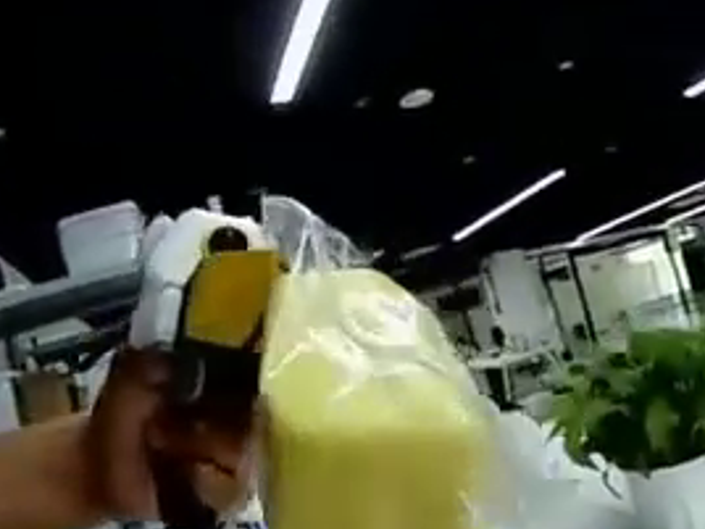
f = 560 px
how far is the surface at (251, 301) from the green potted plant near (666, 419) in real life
0.62 m
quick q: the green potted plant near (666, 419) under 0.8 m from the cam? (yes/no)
yes
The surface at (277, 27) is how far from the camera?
2.58 m
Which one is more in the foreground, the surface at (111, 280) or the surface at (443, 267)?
the surface at (111, 280)
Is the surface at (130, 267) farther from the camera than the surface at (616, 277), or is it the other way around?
the surface at (616, 277)
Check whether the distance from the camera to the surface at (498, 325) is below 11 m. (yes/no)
yes
